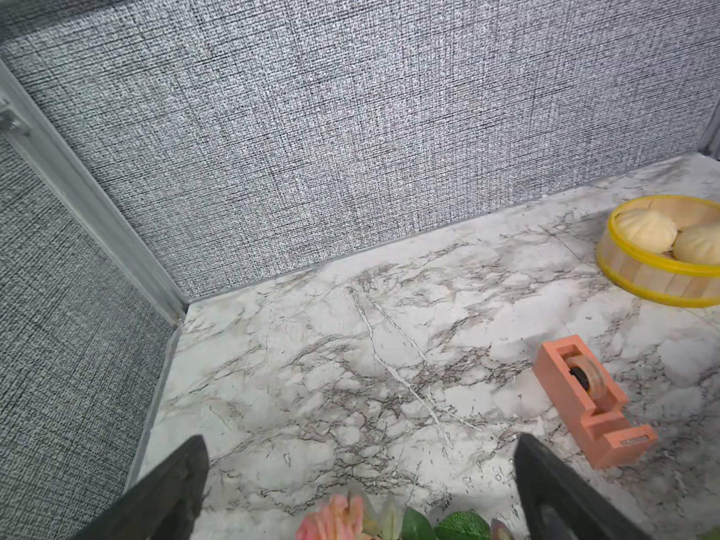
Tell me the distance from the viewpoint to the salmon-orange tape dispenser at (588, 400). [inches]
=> 11.9 inches
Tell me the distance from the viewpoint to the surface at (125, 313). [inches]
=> 20.6 inches
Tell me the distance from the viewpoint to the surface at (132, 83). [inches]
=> 17.2 inches
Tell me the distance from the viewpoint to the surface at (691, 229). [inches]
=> 16.8 inches
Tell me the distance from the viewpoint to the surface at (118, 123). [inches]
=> 18.2 inches
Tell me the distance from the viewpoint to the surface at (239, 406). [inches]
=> 16.6 inches
